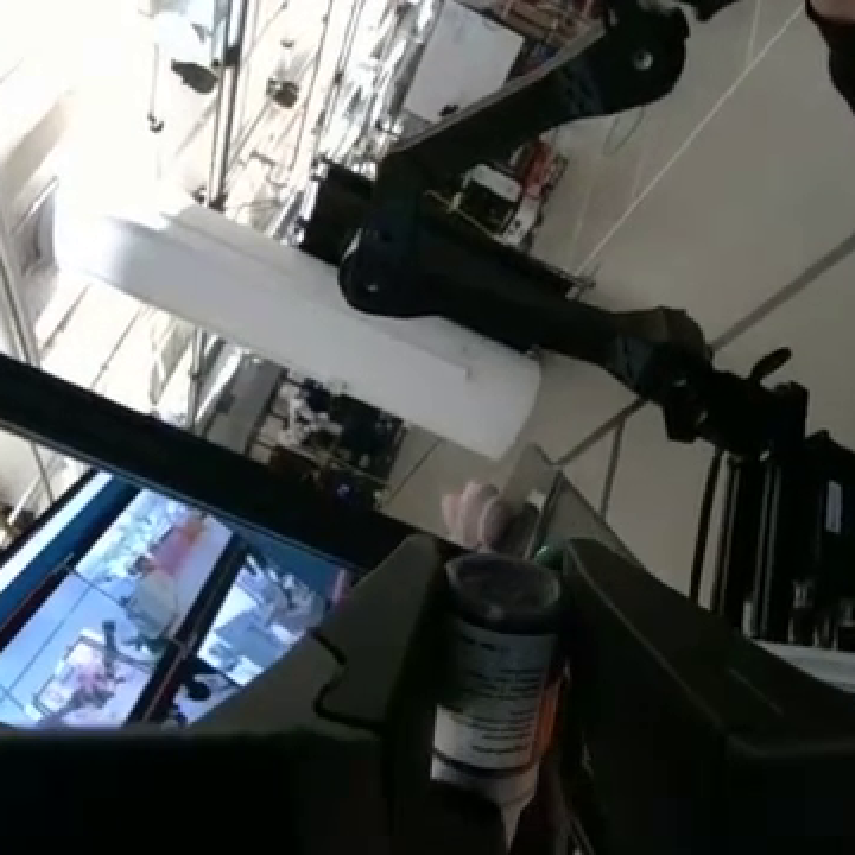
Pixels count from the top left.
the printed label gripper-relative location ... 0.1 inches left, 0.2 inches down, 0.7 inches back.
